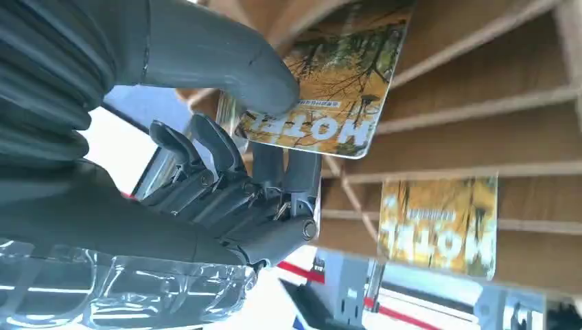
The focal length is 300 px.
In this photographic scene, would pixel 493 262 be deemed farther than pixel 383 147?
No

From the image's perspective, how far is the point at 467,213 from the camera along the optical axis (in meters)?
0.138

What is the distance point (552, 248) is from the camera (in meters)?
0.133

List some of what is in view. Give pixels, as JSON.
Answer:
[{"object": "yellow hotel card", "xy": [336, 76]}]

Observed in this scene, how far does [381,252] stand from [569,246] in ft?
0.289

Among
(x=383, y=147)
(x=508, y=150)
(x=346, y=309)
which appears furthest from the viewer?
(x=346, y=309)

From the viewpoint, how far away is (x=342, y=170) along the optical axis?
18.0 centimetres

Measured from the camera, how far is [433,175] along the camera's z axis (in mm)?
140

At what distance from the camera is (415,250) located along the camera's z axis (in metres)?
0.152

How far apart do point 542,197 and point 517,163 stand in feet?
0.078

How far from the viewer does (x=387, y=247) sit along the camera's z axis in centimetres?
16.5

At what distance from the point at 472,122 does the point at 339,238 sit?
0.117m

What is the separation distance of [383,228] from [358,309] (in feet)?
4.202

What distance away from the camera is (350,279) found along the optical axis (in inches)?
50.77

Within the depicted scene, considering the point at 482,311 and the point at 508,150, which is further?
the point at 482,311

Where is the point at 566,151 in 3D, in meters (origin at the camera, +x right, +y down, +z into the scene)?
(0.098, -0.006, 0.104)

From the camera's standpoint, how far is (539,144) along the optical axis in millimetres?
112

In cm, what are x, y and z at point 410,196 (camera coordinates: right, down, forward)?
(6.5, 1.6, 16.2)
